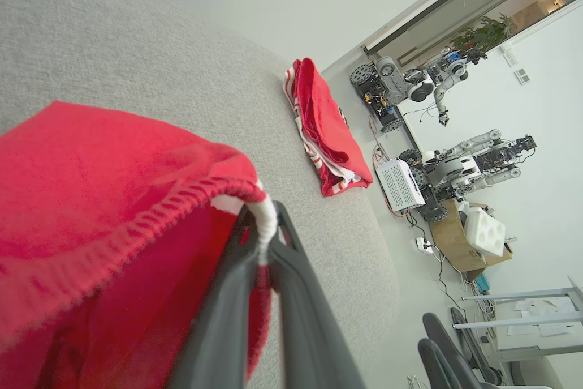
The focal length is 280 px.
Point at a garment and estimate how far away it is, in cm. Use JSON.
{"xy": [328, 142], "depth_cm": 36.5}
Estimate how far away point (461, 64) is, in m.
2.271
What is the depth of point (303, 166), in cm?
34.1
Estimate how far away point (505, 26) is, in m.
3.048
